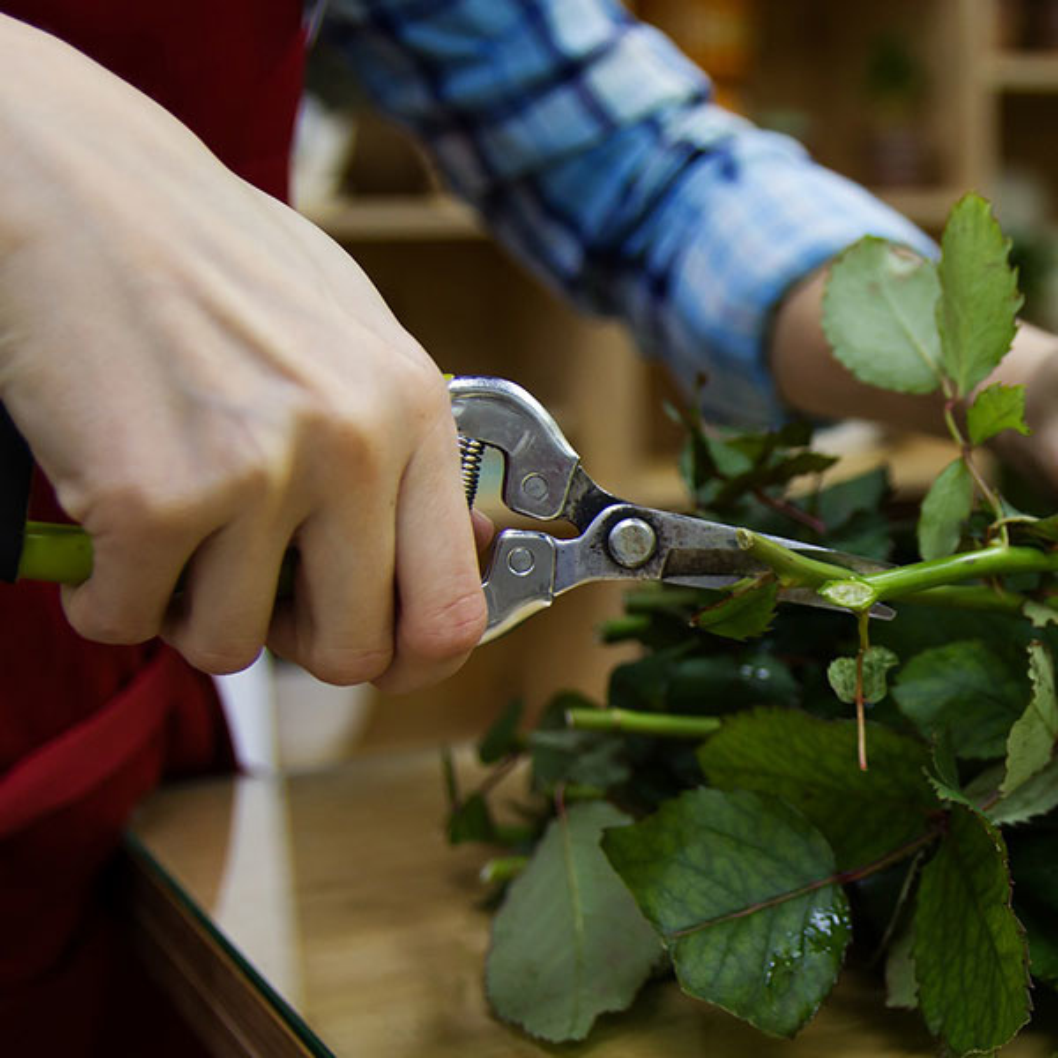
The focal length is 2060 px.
What width must the gripper clear to close on the green leaf near (739, 901)? Round it. Write numbers in words.
Answer:
Five centimetres.
Tell me the distance from the camera to the green leaf near (739, 901). Round it. Write numbers in words.
Answer:
Forty centimetres.
From where this photo was taken, how far away is the metal spring near (469, 466)? Round it. Write numbers in words.
Answer:
Forty-one centimetres.
